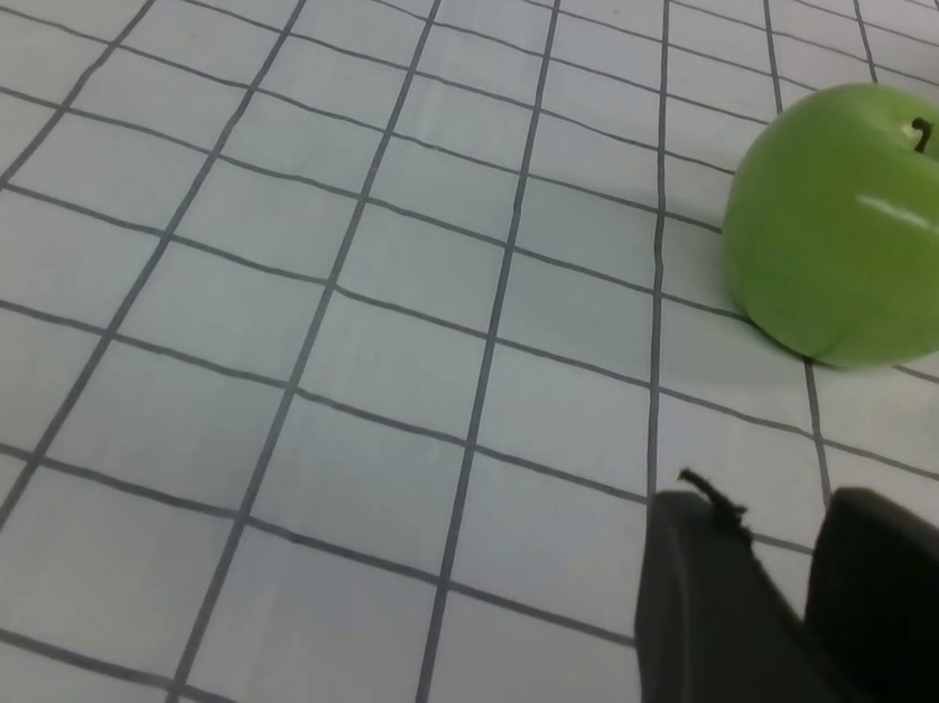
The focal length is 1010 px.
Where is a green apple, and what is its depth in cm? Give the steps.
Location: (876, 214)
Endpoints: (809, 356), (934, 106)
Span in pixels = sqrt((934 - 809)^2 + (356 - 106)^2) = 280 px
Actual span: about 7.7 cm
Distance from the camera = focal length * actual span / span in pixels = 1010 * 7.7 / 280 = 27.8 cm
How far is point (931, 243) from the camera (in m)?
0.264
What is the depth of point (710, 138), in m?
0.382
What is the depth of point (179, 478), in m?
0.235
